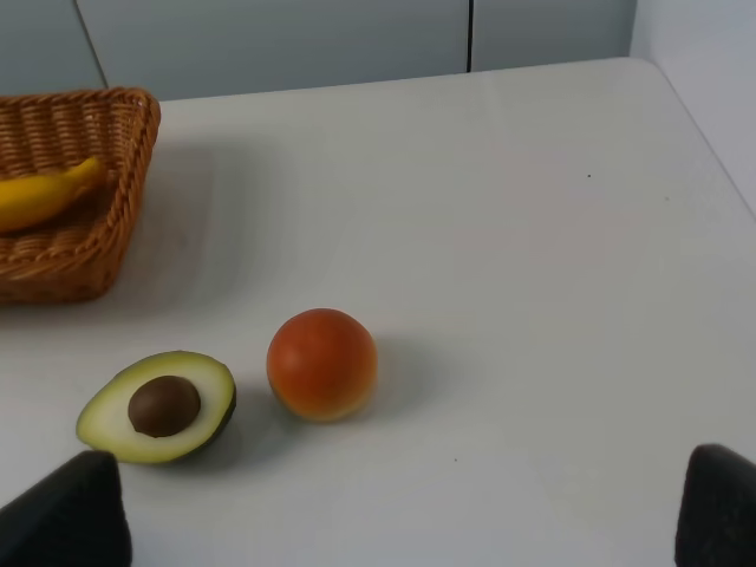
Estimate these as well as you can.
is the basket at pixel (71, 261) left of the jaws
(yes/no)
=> yes
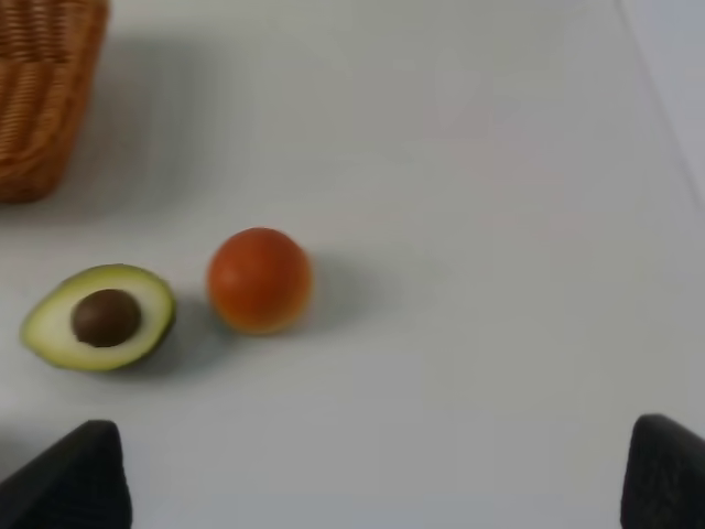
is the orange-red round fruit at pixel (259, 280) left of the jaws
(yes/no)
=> yes
